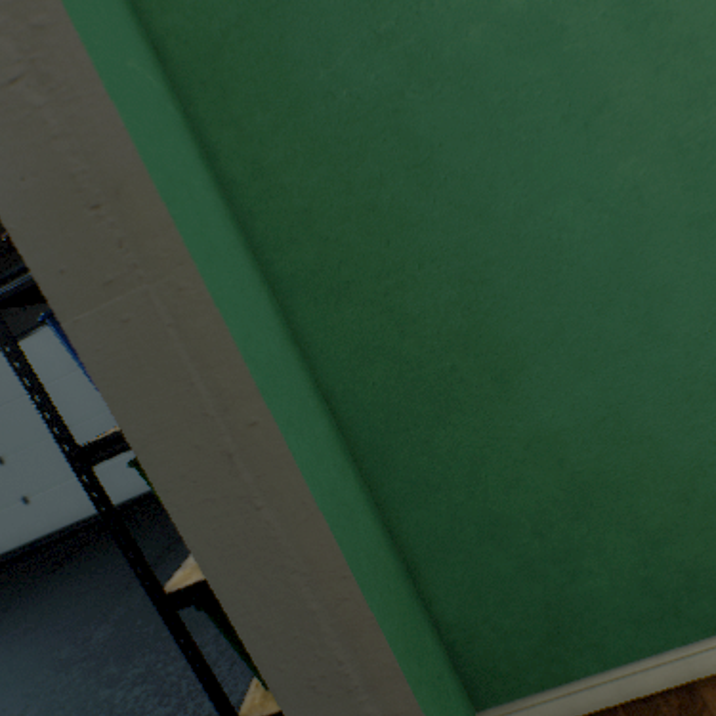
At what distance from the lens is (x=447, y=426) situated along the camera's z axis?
42.1 inches

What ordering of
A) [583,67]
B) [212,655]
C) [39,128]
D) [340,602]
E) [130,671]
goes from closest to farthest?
[39,128], [340,602], [583,67], [212,655], [130,671]

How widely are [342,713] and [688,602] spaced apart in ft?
2.21

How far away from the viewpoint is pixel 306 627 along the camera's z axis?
86cm

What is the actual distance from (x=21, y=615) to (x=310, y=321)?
4500 millimetres

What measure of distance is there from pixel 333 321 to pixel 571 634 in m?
0.74

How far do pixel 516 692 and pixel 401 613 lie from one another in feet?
1.25

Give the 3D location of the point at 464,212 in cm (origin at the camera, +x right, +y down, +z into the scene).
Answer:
(18, -23, 101)

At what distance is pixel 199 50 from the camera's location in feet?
3.35

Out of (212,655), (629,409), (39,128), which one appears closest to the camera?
(39,128)

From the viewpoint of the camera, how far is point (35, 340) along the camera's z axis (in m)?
6.69

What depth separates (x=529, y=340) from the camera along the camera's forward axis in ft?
3.37

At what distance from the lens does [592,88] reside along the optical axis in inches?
37.7

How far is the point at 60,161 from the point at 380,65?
0.49 meters

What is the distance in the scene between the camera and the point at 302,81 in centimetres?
101

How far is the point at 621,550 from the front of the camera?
3.50ft

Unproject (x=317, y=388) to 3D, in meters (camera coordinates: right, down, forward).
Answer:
(-0.07, 0.06, 1.08)

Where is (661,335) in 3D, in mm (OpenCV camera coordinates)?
(507, -35, 1000)

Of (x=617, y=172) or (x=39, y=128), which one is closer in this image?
(x=39, y=128)

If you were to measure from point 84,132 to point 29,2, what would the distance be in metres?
0.14

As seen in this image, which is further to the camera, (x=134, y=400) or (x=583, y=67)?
(x=583, y=67)

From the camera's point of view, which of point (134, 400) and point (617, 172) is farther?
point (617, 172)

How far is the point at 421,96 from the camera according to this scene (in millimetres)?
990
